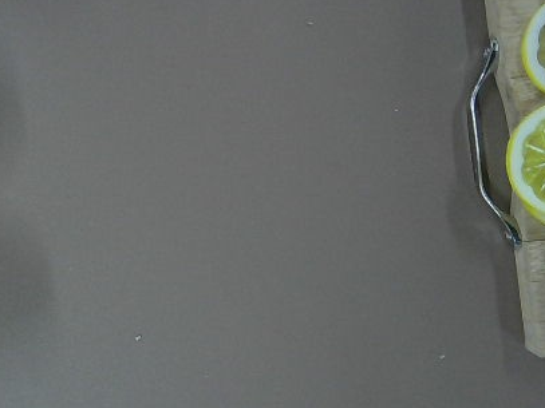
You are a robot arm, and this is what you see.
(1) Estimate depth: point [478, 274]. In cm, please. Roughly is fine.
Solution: The depth is 37 cm.
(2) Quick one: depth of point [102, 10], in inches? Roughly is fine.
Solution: Point [102, 10] sits about 14 in away.
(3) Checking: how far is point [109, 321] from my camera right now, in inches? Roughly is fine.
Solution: I'd estimate 14 in.
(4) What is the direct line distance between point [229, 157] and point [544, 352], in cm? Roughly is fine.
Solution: My estimate is 20 cm.
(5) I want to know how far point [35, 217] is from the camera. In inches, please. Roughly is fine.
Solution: Somewhere near 14 in.
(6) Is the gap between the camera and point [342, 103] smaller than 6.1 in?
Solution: nope
